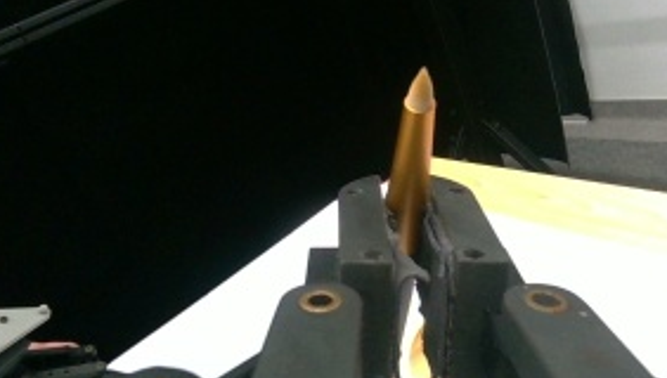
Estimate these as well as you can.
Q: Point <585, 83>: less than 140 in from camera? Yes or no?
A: Yes
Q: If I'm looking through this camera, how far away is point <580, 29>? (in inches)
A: 63.6 in
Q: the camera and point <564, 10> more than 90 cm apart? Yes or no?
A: Yes
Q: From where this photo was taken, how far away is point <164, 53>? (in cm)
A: 111.2 cm
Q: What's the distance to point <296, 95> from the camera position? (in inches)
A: 51.0 in
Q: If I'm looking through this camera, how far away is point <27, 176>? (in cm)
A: 102.3 cm
